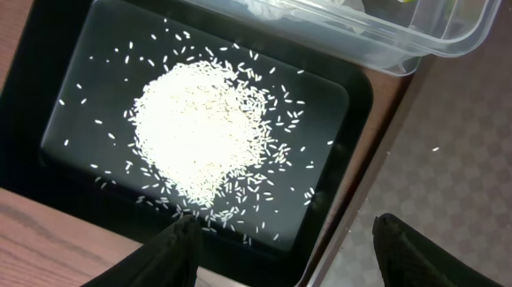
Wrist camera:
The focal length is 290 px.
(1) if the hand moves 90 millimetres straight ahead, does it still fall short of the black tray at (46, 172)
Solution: yes
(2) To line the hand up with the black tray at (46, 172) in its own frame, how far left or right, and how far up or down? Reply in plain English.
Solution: Aligning the claw with the black tray at (46, 172) in the gripper frame takes 8.6 inches to the left and 3.1 inches down.
